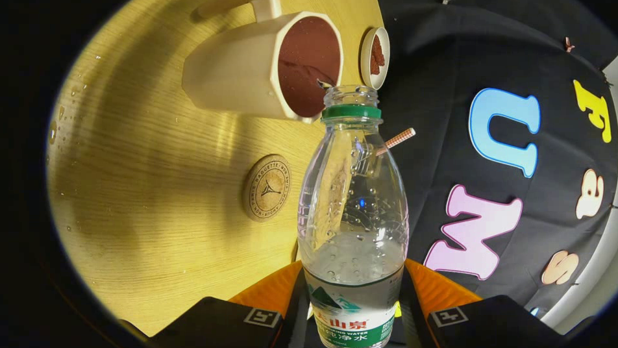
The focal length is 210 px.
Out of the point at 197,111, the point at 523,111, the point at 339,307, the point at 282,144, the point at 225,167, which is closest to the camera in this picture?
the point at 339,307

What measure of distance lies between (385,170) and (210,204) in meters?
0.176

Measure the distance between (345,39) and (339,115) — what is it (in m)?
0.423

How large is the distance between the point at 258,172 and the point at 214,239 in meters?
0.103

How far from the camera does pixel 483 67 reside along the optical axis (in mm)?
472

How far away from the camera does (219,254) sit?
21.3 cm

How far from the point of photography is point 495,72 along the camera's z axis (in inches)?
17.63

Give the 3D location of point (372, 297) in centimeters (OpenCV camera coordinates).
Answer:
(2.9, 7.6, 9.1)

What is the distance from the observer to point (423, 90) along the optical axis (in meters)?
0.585

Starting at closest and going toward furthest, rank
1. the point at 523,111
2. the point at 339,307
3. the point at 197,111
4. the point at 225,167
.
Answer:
the point at 339,307 → the point at 197,111 → the point at 225,167 → the point at 523,111

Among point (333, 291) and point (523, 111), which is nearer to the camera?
point (333, 291)

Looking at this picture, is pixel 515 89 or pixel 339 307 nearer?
pixel 339 307

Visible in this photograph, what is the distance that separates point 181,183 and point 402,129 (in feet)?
2.053

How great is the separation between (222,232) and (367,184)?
0.188m

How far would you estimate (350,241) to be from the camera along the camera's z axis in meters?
0.094

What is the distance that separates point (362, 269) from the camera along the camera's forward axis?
92 mm

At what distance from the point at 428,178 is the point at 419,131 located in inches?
6.85

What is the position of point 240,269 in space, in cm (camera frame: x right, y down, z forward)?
(-9.7, 14.0, 24.6)

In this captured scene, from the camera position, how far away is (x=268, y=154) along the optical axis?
0.262 metres

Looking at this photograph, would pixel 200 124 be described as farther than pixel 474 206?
No

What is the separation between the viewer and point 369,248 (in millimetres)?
92

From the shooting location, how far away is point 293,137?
11.71 inches

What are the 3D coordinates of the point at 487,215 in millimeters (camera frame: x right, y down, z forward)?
(532, 151, 466)
